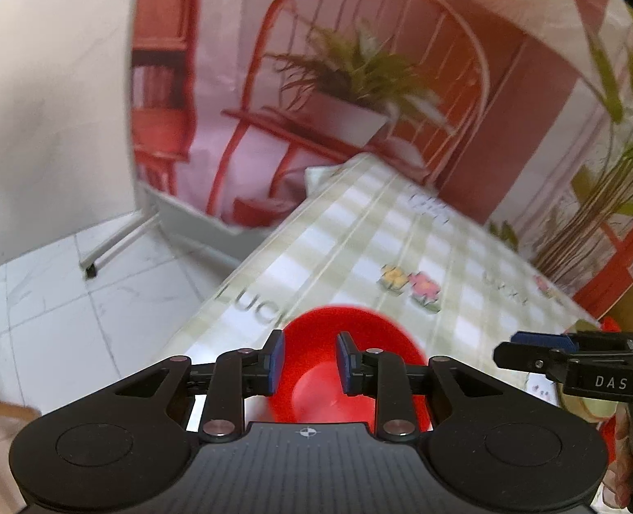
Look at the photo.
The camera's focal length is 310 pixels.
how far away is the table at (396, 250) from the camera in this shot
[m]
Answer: 0.37 meters
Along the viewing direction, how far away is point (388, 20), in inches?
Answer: 14 inches
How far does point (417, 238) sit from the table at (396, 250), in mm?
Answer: 54 millimeters
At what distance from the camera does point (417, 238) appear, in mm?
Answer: 401 millimeters
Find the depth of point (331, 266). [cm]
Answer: 32 centimeters
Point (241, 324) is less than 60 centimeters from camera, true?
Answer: yes
